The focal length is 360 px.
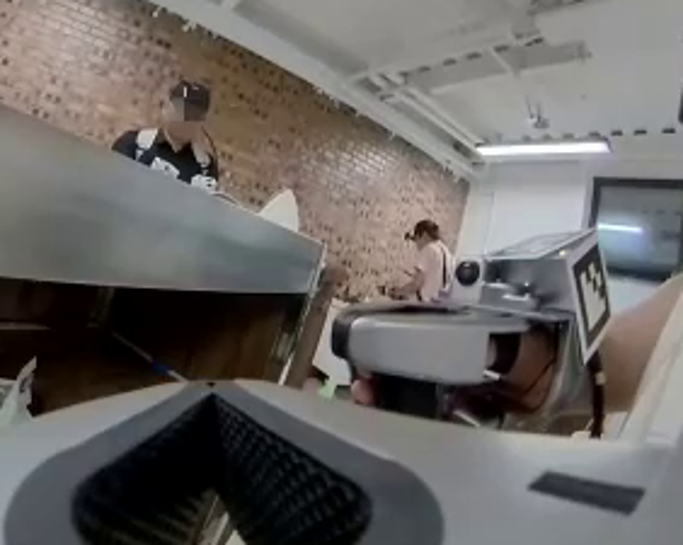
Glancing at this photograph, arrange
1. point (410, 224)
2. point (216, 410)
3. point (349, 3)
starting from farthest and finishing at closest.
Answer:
point (410, 224) > point (349, 3) > point (216, 410)

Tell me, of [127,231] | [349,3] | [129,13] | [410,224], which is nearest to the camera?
[127,231]

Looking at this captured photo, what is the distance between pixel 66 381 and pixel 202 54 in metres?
2.51

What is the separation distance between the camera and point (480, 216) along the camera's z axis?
4427 millimetres

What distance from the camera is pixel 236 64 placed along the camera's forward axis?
2.37m

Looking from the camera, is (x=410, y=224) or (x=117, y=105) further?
(x=410, y=224)

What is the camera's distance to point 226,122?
2.40m

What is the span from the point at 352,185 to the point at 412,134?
0.94 m

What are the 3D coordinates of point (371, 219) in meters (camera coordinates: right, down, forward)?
(0.293, -0.493, 3.591)

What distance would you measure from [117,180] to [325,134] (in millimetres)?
3090

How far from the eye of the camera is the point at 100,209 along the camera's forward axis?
0.16 metres

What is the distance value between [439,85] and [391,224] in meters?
1.38

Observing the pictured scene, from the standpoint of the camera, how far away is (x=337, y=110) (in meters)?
3.09

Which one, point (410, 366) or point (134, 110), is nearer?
point (410, 366)

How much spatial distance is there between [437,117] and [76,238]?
3.80m

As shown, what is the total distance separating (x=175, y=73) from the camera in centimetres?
206.3

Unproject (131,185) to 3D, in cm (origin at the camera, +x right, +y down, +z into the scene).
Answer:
(-11.3, -4.7, 17.4)

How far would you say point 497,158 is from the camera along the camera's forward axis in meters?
4.23

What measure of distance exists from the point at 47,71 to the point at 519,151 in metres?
3.98

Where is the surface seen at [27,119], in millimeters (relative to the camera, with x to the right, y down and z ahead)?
(-124, -62, 102)

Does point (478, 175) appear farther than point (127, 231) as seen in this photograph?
Yes

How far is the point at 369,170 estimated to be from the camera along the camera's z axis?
3467mm

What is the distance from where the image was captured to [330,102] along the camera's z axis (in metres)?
3.03
